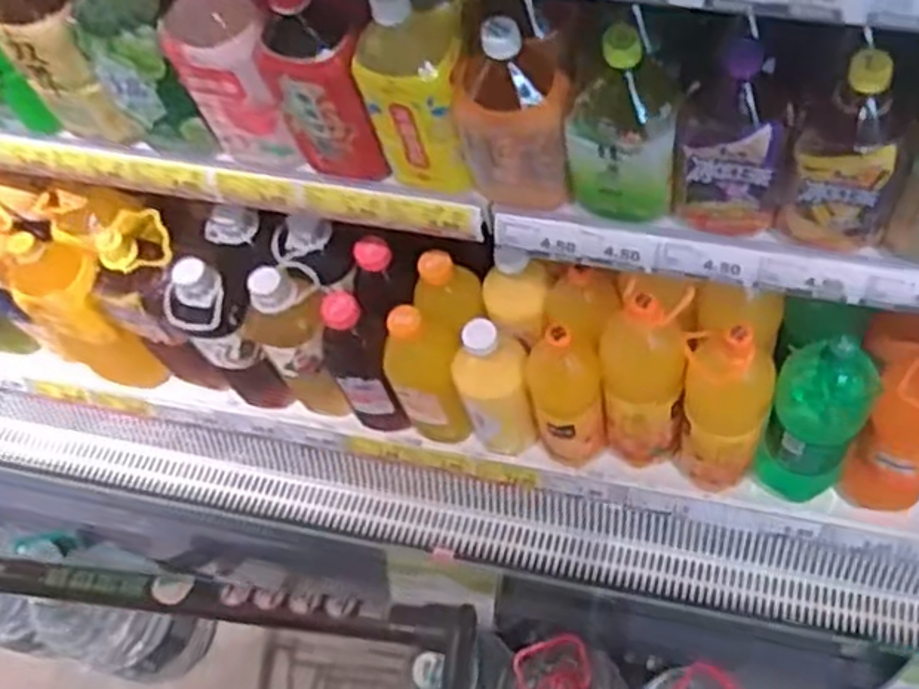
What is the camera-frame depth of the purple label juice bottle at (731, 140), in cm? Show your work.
Edge pixels: (752, 22), (715, 233)
Real span across the line of sight ≈ 18.6 cm
Apparent span = √((752 - 715)² + (233 - 22)²) = 214 px
Focal length ≈ 890 px
Distance = focal length · real span / apparent span = 890 · 18.6 / 214 = 77.4 cm
